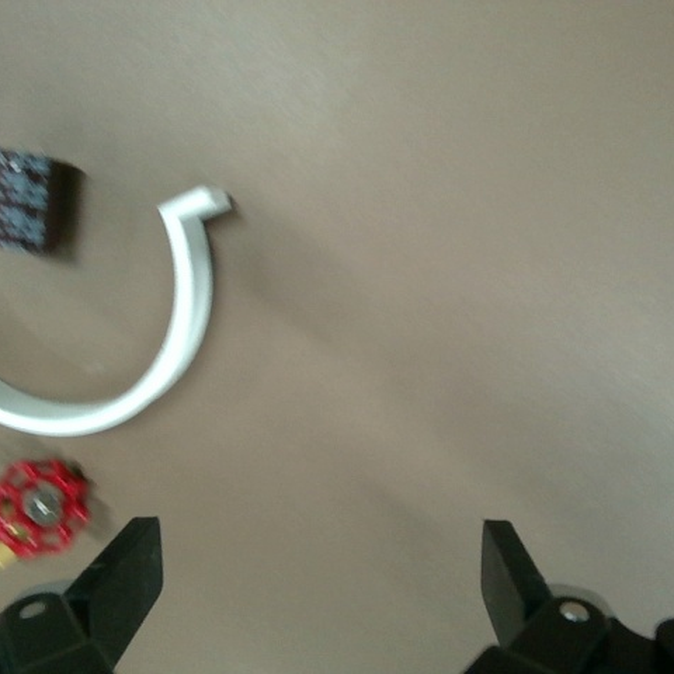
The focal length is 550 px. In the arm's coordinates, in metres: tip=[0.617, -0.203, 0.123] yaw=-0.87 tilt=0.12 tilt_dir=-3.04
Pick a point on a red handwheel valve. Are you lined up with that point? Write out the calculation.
Red handwheel valve: pixel (35, 507)
Going straight down, the gripper lands at: (352, 416)
Error right in the image ≈ -0.163 m
Error up in the image ≈ -0.042 m
Image right, in the arm's axes = (cos(yaw), sin(yaw)) = (cos(-0.87), sin(-0.87)) = (0.645, -0.764)
Image up, in the arm's axes = (-sin(yaw), cos(yaw)) = (0.764, 0.645)
Move = error right × image right + error up × image up = -0.163 × (0.645, -0.764) + (-0.042) × (0.764, 0.645) = (-0.137, 0.097) m
Goal = tip + move = (0.617, -0.203) + (-0.137, 0.097) = (0.480, -0.106) m
Length of the move = √((-0.137)² + 0.097²) = 0.168 m
Lined up (within 0.02 m)? 0.168 ≥ 0.02, so no
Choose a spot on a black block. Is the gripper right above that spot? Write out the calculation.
Black block: pixel (32, 201)
Going straight down, the gripper lands at: (352, 416)
Error right in the image ≈ -0.147 m
Error up in the image ≈ 0.113 m
Image right, in the arm's axes = (cos(yaw), sin(yaw)) = (cos(-0.87), sin(-0.87)) = (0.645, -0.764)
Image up, in the arm's axes = (-sin(yaw), cos(yaw)) = (0.764, 0.645)
Move = error right × image right + error up × image up = -0.147 × (0.645, -0.764) + 0.113 × (0.764, 0.645) = (-0.008, 0.185) m
Goal = tip + move = (0.617, -0.203) + (-0.008, 0.185) = (0.609, -0.018) m
Length of the move = √((-0.008)² + 0.185²) = 0.185 m
Lined up (within 0.02 m)? 0.185 ≥ 0.02, so no
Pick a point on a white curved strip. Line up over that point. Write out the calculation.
White curved strip: pixel (170, 365)
Going straight down, the gripper lands at: (352, 416)
Error right in the image ≈ -0.087 m
Error up in the image ≈ 0.033 m
Image right, in the arm's axes = (cos(yaw), sin(yaw)) = (cos(-0.87), sin(-0.87)) = (0.645, -0.764)
Image up, in the arm's axes = (-sin(yaw), cos(yaw)) = (0.764, 0.645)
Move = error right × image right + error up × image up = -0.087 × (0.645, -0.764) + 0.033 × (0.764, 0.645) = (-0.031, 0.088) m
Goal = tip + move = (0.617, -0.203) + (-0.031, 0.088) = (0.586, -0.115) m
Length of the move = √((-0.031)² + 0.088²) = 0.093 m
Lined up before the move (within 0.02 m)? 0.093 ≥ 0.02, so no
